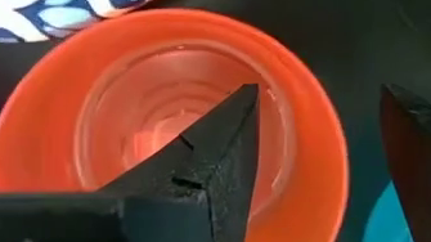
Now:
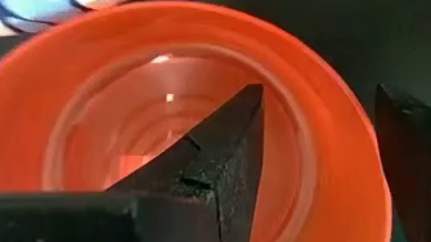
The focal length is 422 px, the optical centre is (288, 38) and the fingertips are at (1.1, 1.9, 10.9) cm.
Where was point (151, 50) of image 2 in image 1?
[155, 46]
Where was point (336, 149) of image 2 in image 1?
[311, 132]
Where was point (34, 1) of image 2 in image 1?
[63, 14]
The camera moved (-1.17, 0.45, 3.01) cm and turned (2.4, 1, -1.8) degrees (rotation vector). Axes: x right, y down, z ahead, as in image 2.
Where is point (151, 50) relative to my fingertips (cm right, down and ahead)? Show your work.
Match in image 1: (155, 46)
Lens distortion: small
Without the rotation = (155, 46) rotated by (-2.4, -1, 1.8) degrees = (146, 59)
Disparity in y = 59 - 50 = 9 px, too small to triangulate
Depth by eye ≈ 13.9 cm
Right of the camera = (x - centre x) * depth / focal length = (151 - 288) * 13.9 / 422 = -4.5 cm
Down from the camera = (y - centre y) * depth / focal length = (50 - 38) * 13.9 / 422 = 0.4 cm
Offset = (right, down, depth) - fingertips = (-4.5, 0.4, 13.9) - (1.1, 1.9, 10.9) = (-5.6, -1.5, 3.0) cm
If I closed now, would that point be between the fingertips? no
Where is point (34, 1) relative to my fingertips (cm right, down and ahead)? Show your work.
Match in image 1: (63, 14)
Lens distortion: small
Without the rotation = (63, 14) rotated by (-2.4, -1, 1.8) degrees = (54, 24)
Disparity in y = 24 - 1 = 23 px
Pixels from centre = 24 - 38 = -14 px
Depth = (focal length * move down - pixels from centre * move ahead) / disparity = (422 * 0.45 - (-14) * 3.01) / 23 = (189.9 - (-42.14)) / 23 = 232.04 / 23 = 10.1 cm
Right of the camera = (x - centre x) * depth / focal length = (34 - 288) * 10.1 / 422 = -6.1 cm
Down from the camera = (y - centre y) * depth / focal length = (1 - 38) * 10.1 / 422 = -0.9 cm
Offset = (right, down, depth) - fingertips = (-6.1, -0.9, 10.1) - (1.1, 1.9, 10.9) = (-7.2, -2.8, -0.8) cm
If I closed now, would that point be between the fingertips? no
